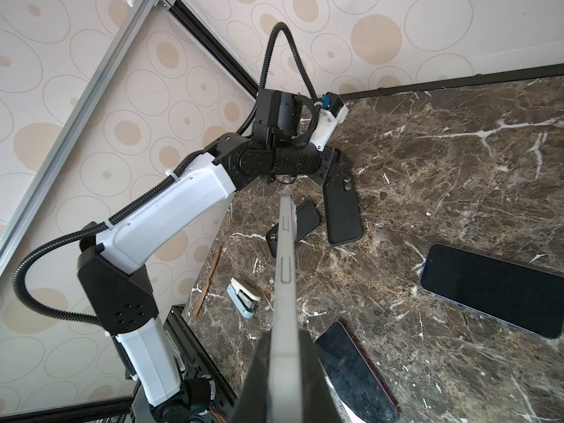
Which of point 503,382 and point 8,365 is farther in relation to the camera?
point 8,365

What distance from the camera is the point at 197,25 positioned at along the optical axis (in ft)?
2.138

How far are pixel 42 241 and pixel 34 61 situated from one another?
14.02 inches

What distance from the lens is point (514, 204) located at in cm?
32.7

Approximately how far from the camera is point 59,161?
20.44 inches

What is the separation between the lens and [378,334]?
0.381 m

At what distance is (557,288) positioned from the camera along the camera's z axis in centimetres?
27.2

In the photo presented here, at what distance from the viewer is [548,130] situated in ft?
1.084

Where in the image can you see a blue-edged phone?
(494, 289)

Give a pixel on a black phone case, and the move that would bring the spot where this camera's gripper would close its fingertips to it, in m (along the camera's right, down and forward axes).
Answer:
[343, 214], offset (0.129, -0.044, 0.403)

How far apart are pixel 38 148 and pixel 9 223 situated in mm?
155

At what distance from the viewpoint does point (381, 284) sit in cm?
40.4

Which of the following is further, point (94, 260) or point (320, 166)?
point (320, 166)

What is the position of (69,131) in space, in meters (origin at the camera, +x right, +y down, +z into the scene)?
(-0.463, -0.164, 0.525)

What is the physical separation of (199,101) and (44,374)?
0.782m

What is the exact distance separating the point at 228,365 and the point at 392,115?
64.3 cm

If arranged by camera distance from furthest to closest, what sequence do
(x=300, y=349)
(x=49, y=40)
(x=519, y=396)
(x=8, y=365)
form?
(x=8, y=365) > (x=49, y=40) > (x=519, y=396) > (x=300, y=349)

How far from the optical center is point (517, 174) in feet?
1.103

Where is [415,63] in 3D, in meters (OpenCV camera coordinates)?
(0.278, -0.288, 0.483)
